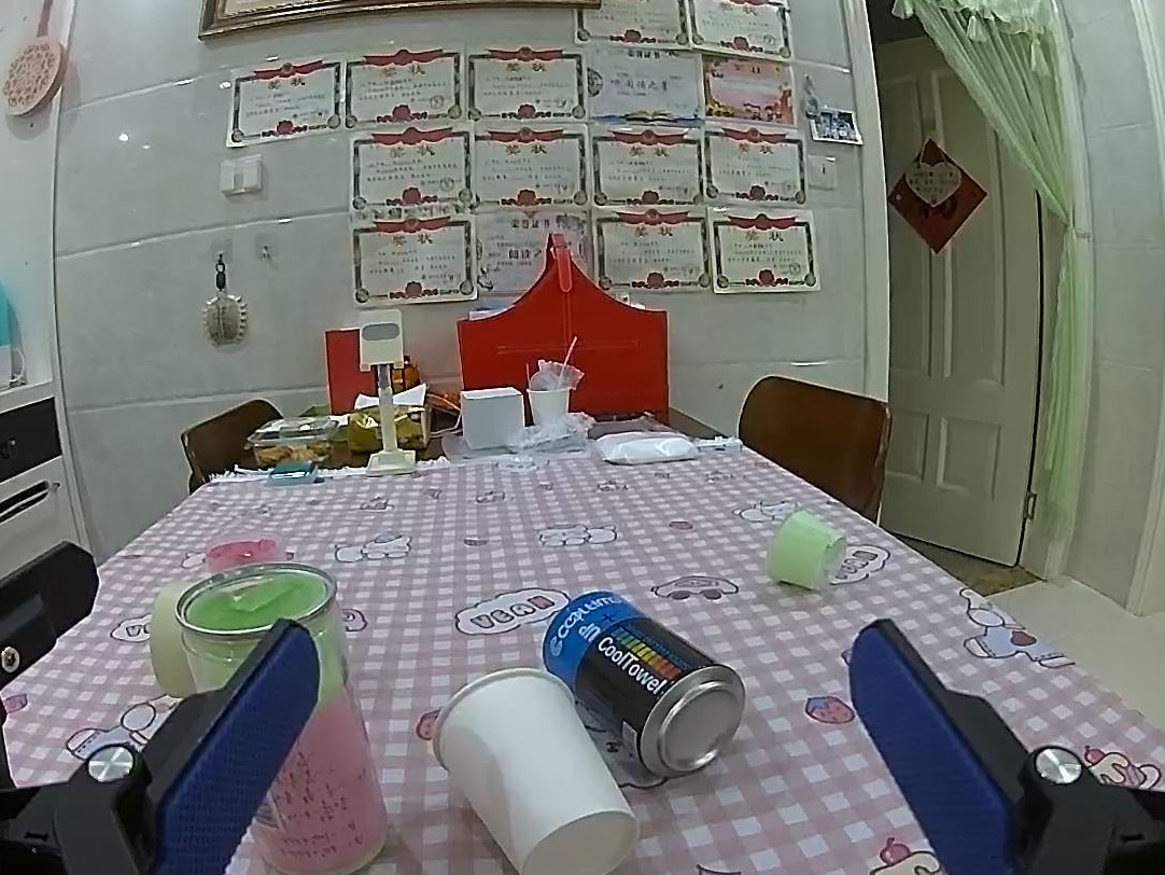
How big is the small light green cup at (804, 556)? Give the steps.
True size ≈ 5.6 cm
Opposite edges: (791, 583), (822, 520)
Size in pixels = √((822 - 791)² + (583 - 520)²) = 70 px
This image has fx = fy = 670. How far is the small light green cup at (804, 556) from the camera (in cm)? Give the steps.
Distance from the camera = focal length × true size / size in pixels = 670 × 5.6 / 70 = 53.6 cm
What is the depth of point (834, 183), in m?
1.523
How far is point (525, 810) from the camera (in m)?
0.233
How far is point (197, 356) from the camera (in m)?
1.372
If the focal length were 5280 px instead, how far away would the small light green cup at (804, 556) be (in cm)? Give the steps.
Distance from the camera = focal length × true size / size in pixels = 5280 × 5.6 / 70 = 422.4 cm
